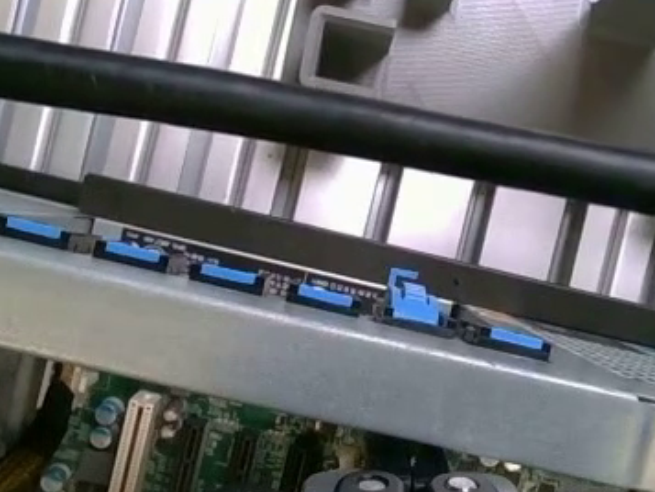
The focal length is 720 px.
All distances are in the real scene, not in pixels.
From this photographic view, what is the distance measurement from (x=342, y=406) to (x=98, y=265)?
0.170 feet

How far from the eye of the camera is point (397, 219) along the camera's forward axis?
29.9 centimetres

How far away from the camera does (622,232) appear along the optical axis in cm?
30.2

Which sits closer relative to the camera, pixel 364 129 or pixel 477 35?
pixel 364 129

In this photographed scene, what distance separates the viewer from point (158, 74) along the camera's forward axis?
10.4cm

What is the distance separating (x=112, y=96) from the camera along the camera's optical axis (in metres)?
0.104

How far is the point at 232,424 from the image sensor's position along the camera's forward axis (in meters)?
0.280

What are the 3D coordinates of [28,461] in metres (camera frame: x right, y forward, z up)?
(-0.088, 0.213, -0.064)

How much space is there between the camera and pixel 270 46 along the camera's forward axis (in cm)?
29.1

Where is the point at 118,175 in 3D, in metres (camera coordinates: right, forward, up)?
(-0.085, 0.295, 0.029)

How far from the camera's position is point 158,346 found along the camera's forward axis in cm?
12.5

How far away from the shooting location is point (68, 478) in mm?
276

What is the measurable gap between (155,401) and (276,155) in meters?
0.108

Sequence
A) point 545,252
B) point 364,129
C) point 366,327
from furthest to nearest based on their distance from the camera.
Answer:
1. point 545,252
2. point 366,327
3. point 364,129

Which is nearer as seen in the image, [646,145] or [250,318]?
[250,318]

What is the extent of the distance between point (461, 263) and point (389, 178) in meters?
0.046

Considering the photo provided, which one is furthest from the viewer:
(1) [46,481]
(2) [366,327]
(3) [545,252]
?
(3) [545,252]

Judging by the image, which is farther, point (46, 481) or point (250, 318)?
point (46, 481)

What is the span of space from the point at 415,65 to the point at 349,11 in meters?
0.046

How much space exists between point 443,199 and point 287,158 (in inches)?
2.62

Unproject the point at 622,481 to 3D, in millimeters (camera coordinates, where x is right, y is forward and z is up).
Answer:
(53, 128, -43)

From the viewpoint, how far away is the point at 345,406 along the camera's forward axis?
127 millimetres

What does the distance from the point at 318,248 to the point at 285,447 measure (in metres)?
0.078
